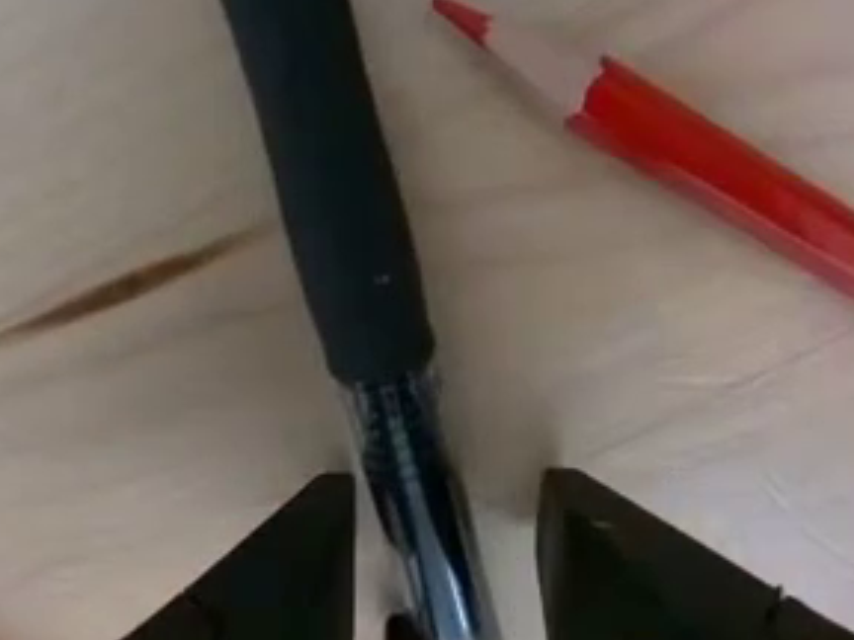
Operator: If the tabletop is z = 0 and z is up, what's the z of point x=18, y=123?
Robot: Its height is 0 mm.
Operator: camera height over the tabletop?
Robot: The camera is at 92 mm.
